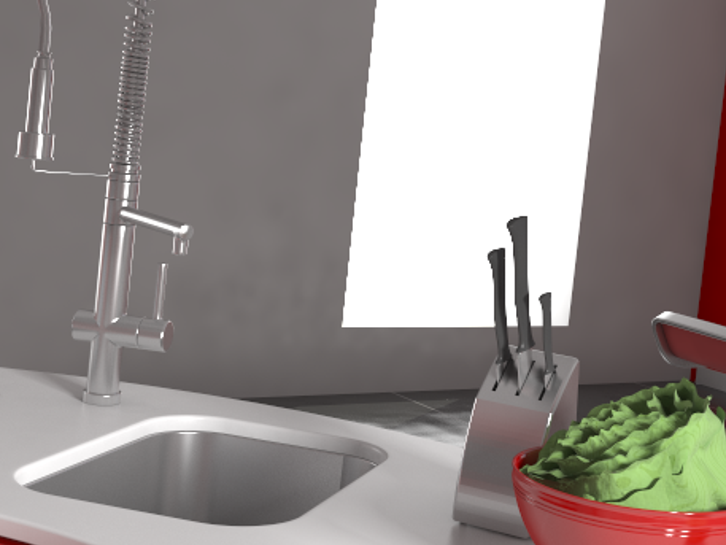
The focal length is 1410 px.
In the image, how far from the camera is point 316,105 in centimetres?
604

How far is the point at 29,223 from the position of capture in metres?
5.49

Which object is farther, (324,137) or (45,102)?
(324,137)

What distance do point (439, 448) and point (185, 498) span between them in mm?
339

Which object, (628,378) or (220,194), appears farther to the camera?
(628,378)

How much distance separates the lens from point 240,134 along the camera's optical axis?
588cm

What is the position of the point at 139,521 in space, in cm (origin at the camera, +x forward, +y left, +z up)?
(141, 21, -24)

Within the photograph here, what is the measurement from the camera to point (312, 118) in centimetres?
604

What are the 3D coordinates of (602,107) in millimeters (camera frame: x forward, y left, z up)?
(6871, -1184, 817)

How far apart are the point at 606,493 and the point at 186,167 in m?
4.72

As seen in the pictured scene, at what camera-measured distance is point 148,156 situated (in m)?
5.69

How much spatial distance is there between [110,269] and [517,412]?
0.64 metres

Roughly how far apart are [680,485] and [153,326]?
861 mm

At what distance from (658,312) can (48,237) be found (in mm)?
3257

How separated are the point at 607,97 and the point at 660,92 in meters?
0.36

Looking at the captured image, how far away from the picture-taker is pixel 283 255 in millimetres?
6076

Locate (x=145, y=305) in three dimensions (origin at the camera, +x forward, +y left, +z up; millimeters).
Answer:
(5790, 860, -128)

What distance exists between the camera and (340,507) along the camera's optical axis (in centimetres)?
151

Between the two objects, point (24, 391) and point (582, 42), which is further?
point (582, 42)

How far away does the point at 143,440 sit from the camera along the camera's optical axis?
1.82 meters

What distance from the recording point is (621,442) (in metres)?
1.22

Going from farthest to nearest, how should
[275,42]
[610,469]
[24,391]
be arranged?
1. [275,42]
2. [24,391]
3. [610,469]

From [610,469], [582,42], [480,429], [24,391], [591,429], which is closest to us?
[610,469]
